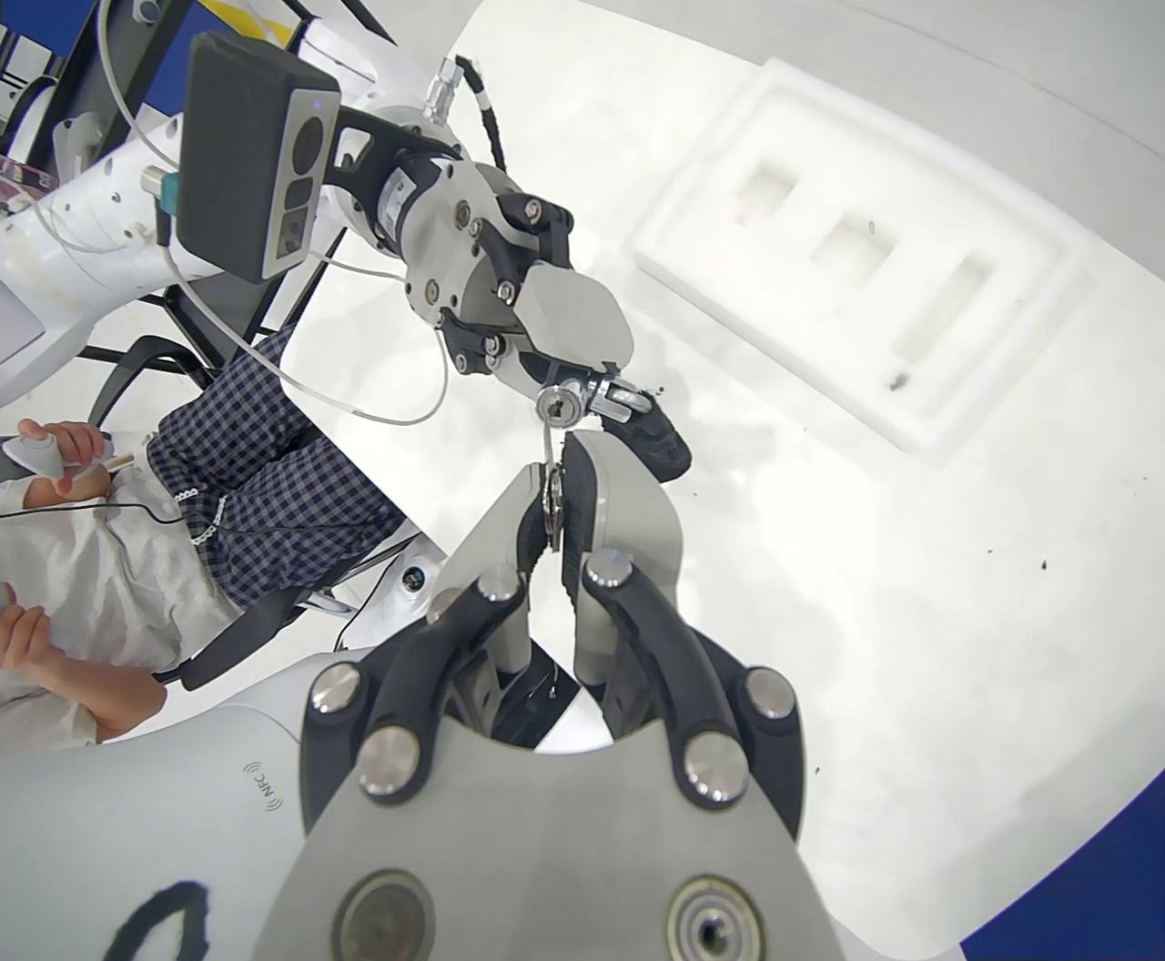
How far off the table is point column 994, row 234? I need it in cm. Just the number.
2.8

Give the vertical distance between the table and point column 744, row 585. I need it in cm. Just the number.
0.0

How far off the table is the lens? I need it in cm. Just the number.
43.4

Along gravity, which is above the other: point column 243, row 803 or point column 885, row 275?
point column 243, row 803

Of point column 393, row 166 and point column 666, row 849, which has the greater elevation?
point column 666, row 849

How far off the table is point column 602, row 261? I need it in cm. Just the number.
0.0

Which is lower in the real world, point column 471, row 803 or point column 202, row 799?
point column 202, row 799

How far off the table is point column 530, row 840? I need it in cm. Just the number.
38.8

